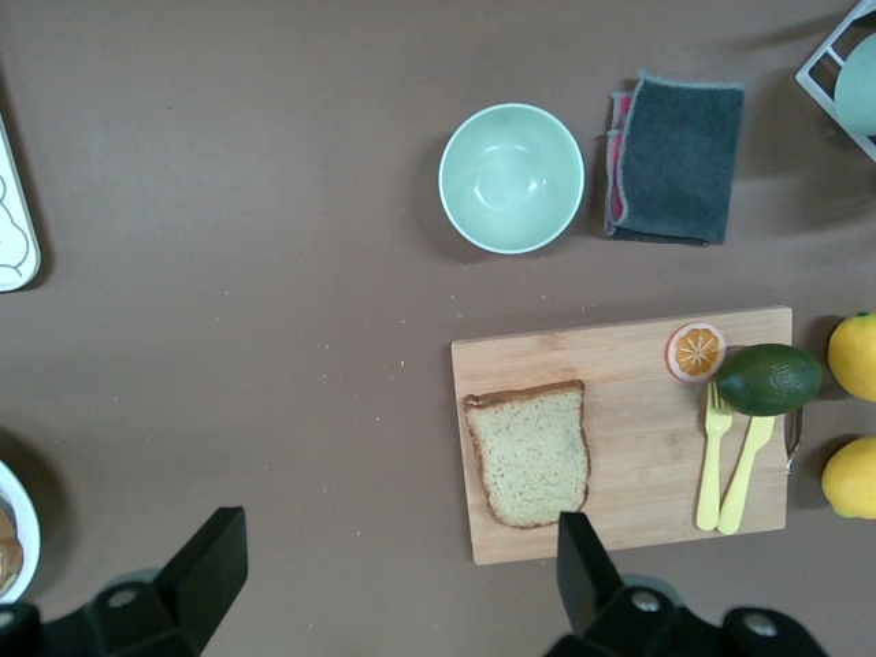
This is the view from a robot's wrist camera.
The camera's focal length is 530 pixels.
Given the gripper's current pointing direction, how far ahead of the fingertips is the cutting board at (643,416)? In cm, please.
34.8 centimeters.
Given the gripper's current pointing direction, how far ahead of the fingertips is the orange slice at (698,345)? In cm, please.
33.8 centimeters.
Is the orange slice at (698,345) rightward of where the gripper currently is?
Yes.
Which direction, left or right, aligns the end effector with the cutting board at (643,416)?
Right.
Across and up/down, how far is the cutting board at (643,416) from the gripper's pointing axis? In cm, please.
21.3 centimeters to the right / 6.6 centimeters down.
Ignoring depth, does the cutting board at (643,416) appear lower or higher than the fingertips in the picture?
Higher.
